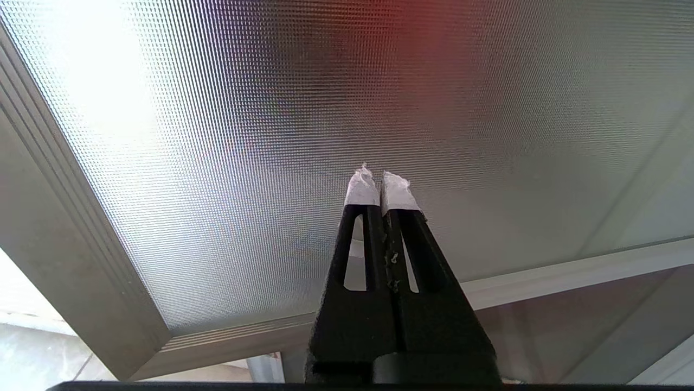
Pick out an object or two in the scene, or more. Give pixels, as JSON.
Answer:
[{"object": "door", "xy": [336, 119]}]

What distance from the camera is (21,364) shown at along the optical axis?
108.3 cm

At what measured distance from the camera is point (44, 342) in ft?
3.697

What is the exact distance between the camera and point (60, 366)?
1.079 metres

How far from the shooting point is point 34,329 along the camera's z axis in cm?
115.8

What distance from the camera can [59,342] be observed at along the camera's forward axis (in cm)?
112.9
